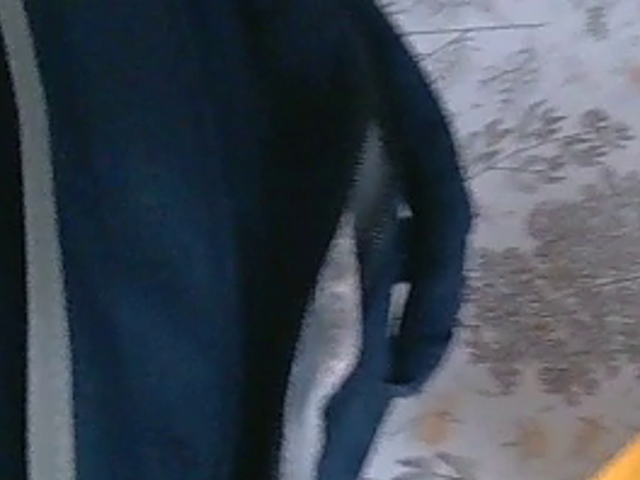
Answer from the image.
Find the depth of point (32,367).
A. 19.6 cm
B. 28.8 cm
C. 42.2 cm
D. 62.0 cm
A.
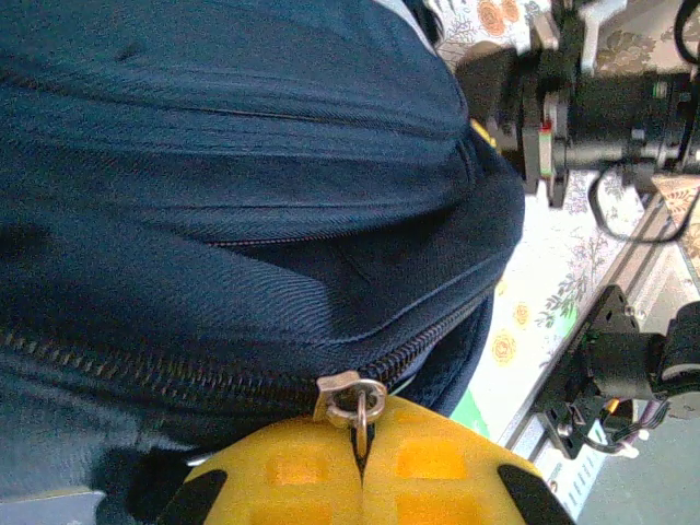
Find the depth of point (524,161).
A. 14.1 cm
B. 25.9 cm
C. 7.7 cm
B.
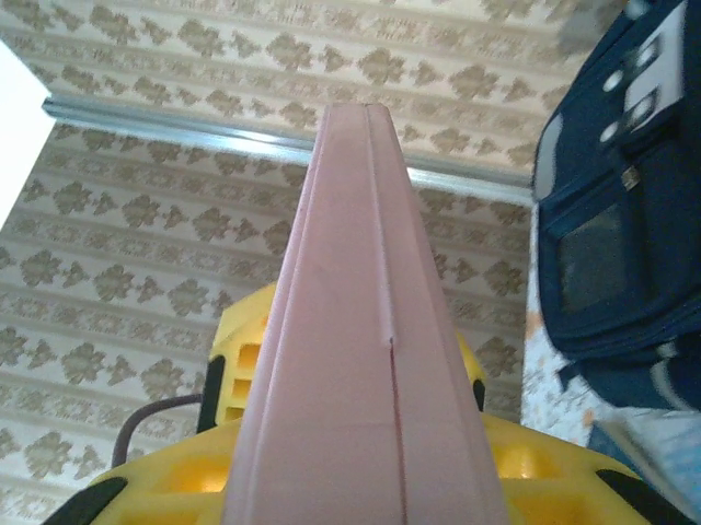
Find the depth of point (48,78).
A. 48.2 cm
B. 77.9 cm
B.
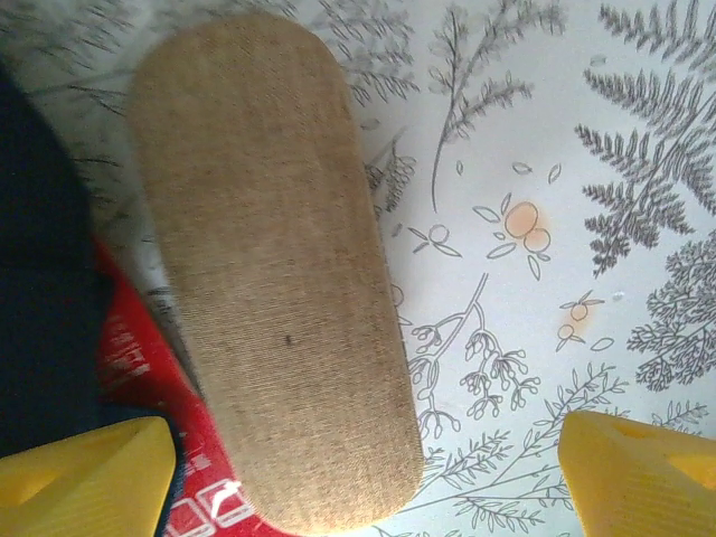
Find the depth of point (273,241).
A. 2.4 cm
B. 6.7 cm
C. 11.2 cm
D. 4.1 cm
C.
